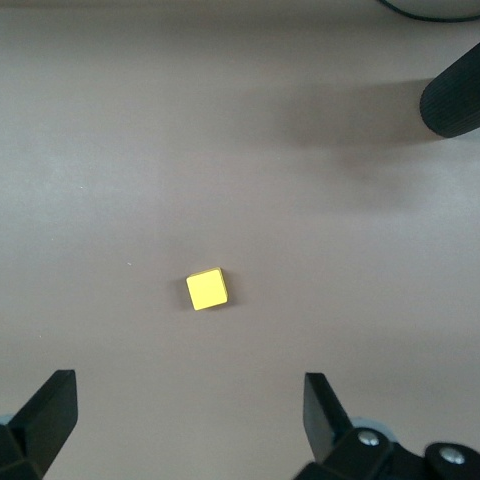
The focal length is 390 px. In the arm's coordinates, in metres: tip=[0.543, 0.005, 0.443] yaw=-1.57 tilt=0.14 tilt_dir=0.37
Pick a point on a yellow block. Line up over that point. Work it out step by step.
Yellow block: at (207, 285)
Where the gripper would land: (223, 286)
Gap right in the image ≈ -0.023 m
Gap up in the image ≈ 0.003 m
Image right, in the arm's axes = (cos(yaw), sin(yaw)) = (cos(-1.57), sin(-1.57)) = (0.001, -1.000)
Image up, in the arm's axes = (-sin(yaw), cos(yaw)) = (1.000, 0.001)
Move = gap right × image right + gap up × image up = -0.023 × (0.001, -1.000) + 0.003 × (1.000, 0.001) = (0.003, 0.023) m
New position = tip + move = (0.543, 0.005) + (0.003, 0.023) = (0.546, 0.028) m
Distance to move = √(0.003² + 0.023²) = 0.023 m
Lined up to begin with (within 0.02 m)? 0.023 ≥ 0.02, so no
